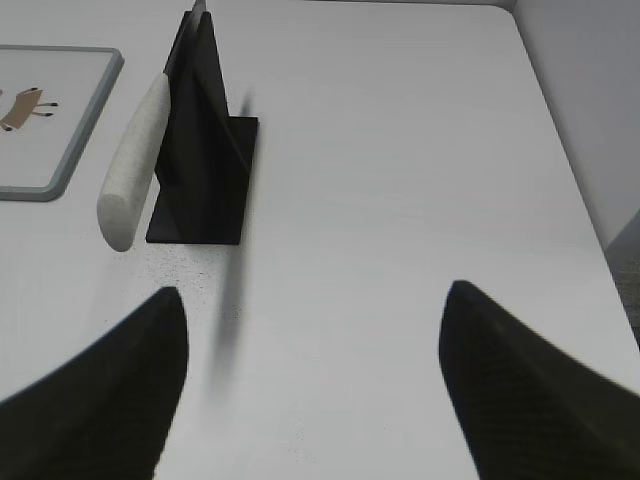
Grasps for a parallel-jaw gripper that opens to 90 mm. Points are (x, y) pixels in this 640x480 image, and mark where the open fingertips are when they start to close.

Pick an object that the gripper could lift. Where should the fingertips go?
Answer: [[109, 147], [204, 137]]

